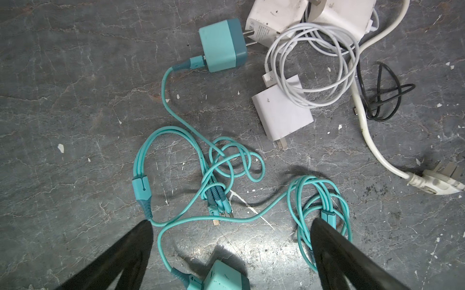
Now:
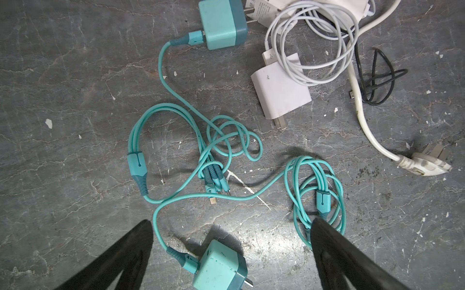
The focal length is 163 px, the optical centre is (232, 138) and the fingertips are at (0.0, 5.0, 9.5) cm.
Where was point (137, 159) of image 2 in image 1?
[141, 183]
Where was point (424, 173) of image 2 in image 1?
[437, 192]
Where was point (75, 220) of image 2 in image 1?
[85, 240]
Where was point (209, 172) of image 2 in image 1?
[211, 193]
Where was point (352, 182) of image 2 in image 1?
[359, 201]
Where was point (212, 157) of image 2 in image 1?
[214, 178]
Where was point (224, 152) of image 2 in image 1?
[226, 173]
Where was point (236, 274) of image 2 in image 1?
out of view
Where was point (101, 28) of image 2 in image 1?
[108, 56]
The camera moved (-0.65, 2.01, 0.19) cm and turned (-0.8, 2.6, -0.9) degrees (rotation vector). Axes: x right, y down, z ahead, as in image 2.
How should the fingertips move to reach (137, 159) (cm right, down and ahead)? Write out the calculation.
Match in image 1: (141, 183)
Lens distortion: small, but non-square pixels can throw off triangulation
Depth by eye ≈ 15.9 cm
Right of the camera ≈ -9.3 cm
Down from the camera ≈ 1.9 cm
From the fingertips = (right, down, depth) - fingertips = (-9.3, 1.9, 15.9) - (0.0, 5.0, 9.5) = (-9.3, -3.1, 6.4) cm
Would closing now pinch that exact spot? no
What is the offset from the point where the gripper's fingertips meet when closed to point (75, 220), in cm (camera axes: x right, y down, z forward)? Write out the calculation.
Match in image 1: (85, 240)
Lens distortion: small, but non-square pixels can throw off triangulation
Depth by eye ≈ 17.8 cm
Right of the camera ≈ -17.2 cm
Down from the camera ≈ 8.4 cm
From the fingertips = (right, down, depth) - fingertips = (-17.2, 8.4, 17.8) - (0.0, 5.0, 9.5) = (-17.2, 3.4, 8.3) cm
Would closing now pinch that exact spot? no
